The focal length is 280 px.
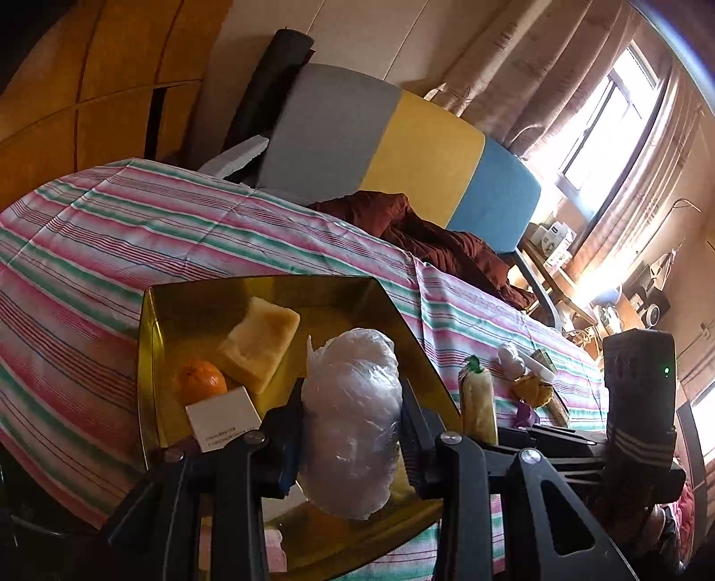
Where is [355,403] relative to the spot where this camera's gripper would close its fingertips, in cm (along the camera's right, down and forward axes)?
(0.2, -0.6, -4.6)

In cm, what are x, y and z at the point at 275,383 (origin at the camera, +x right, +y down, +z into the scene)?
(-7.6, 7.1, 26.3)

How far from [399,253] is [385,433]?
0.48 meters

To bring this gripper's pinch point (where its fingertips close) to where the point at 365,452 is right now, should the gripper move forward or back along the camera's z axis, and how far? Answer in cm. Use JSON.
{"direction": "back", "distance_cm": 4.9}

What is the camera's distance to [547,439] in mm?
155

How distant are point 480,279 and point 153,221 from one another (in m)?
0.73

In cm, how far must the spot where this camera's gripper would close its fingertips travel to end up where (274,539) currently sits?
13.4

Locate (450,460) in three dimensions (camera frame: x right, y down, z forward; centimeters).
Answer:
(2.8, 4.2, 6.6)

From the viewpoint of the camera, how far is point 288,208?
0.49 m

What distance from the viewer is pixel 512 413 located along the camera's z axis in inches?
14.34

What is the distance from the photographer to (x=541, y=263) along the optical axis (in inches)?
43.88

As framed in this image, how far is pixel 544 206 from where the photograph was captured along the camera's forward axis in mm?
1224

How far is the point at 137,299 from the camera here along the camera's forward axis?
0.828 feet

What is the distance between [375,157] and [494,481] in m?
1.02

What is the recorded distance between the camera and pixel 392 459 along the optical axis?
3.48 inches

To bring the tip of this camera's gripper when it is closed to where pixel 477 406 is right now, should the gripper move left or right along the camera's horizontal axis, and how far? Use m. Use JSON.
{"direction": "right", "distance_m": 0.076}

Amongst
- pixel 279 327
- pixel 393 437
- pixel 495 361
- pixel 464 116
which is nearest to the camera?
pixel 393 437

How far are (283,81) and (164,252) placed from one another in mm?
909

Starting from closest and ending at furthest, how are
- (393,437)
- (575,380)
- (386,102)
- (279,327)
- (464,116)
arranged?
(393,437), (279,327), (575,380), (386,102), (464,116)

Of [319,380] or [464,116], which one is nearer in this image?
[319,380]

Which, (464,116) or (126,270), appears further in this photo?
(464,116)

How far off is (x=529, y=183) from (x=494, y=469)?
4.284ft

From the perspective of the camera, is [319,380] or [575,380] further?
[575,380]

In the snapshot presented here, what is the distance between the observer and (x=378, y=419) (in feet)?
0.28

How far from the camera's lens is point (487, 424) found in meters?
0.14

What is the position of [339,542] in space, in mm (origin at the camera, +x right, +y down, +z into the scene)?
(-10, 200, 177)

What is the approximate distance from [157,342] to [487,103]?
4.484 feet
